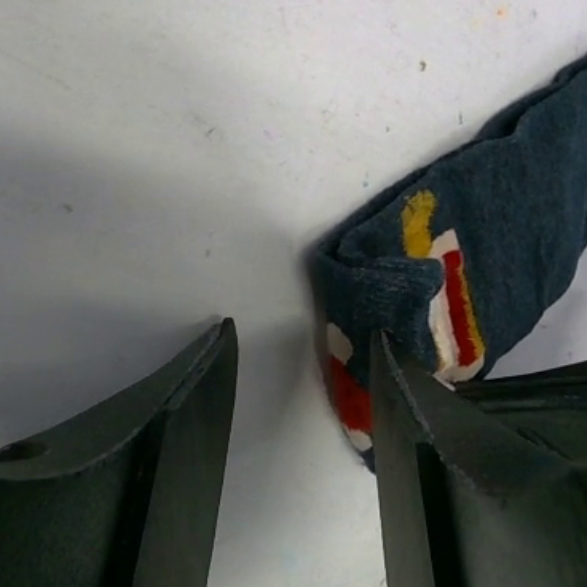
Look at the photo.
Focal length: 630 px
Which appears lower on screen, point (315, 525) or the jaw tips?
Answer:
Point (315, 525).
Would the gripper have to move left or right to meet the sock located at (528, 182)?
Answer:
Right.
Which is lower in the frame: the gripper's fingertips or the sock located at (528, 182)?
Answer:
The gripper's fingertips.
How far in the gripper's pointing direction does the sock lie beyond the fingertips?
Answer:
0.075 m.
